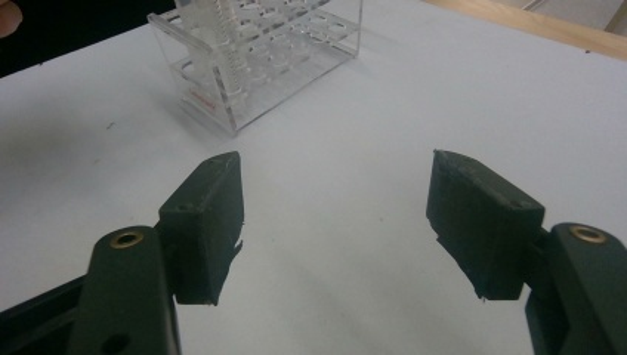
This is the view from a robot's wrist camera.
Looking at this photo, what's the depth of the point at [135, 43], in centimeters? 35
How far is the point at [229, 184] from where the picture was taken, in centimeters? 9
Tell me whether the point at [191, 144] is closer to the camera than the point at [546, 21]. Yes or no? Yes.
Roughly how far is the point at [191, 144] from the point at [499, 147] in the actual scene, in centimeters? 23
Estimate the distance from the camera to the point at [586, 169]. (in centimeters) 22
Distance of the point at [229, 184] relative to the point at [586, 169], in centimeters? 25
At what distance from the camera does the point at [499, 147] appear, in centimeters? 23
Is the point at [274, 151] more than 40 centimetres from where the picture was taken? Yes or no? No.
